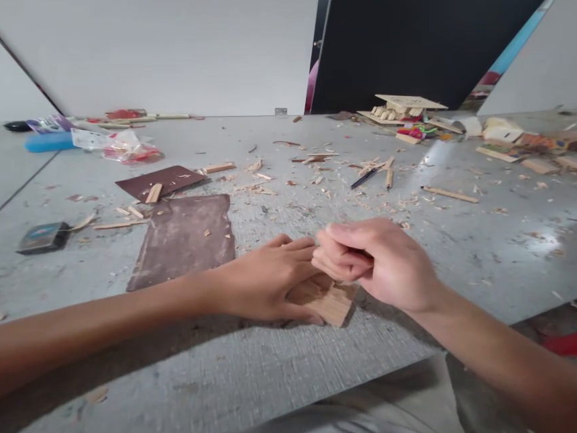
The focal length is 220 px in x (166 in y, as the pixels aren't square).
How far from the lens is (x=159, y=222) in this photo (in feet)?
1.184

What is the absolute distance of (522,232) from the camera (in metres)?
0.394

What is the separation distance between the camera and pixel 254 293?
0.206 metres

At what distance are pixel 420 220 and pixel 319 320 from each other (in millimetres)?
302

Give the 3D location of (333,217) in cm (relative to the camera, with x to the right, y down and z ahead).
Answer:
(8.2, 0.3, 39.3)

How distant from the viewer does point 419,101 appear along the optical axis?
85.3 centimetres

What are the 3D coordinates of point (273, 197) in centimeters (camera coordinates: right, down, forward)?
(-3.0, -5.2, 43.6)

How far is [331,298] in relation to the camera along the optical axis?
9.98 inches

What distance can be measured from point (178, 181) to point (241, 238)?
23.6cm

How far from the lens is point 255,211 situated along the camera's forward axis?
1.304 feet

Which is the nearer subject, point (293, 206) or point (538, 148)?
point (293, 206)

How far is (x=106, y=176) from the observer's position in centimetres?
47.1

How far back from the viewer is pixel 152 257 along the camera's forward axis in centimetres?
30.6

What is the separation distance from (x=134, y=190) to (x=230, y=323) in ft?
1.241

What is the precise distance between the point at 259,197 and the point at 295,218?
9.8 cm

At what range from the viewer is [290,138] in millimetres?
684

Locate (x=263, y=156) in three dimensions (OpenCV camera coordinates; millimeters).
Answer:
(-64, -209, 574)

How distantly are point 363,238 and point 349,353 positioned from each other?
0.191 metres

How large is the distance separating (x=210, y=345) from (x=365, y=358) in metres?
0.159

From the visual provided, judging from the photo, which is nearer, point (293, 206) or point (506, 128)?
point (293, 206)
